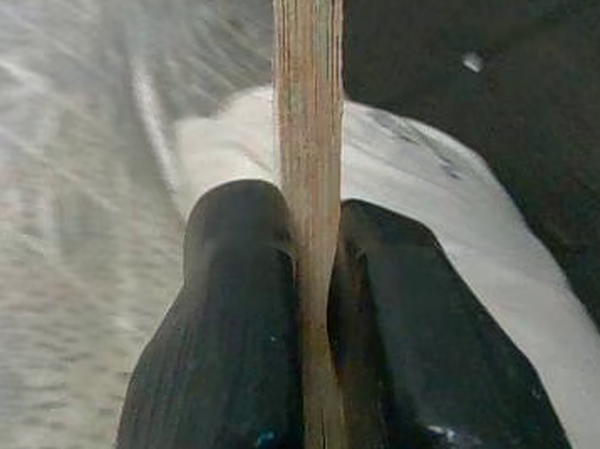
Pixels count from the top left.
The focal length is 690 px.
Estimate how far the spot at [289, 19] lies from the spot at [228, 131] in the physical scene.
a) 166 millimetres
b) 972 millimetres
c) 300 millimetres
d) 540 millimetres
d
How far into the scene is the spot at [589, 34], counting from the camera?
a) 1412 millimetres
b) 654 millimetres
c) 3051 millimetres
b
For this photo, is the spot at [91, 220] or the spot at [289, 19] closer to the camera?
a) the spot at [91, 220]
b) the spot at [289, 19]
b
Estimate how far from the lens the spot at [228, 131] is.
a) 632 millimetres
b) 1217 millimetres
a
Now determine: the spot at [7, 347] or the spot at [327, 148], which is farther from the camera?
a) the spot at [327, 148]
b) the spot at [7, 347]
b
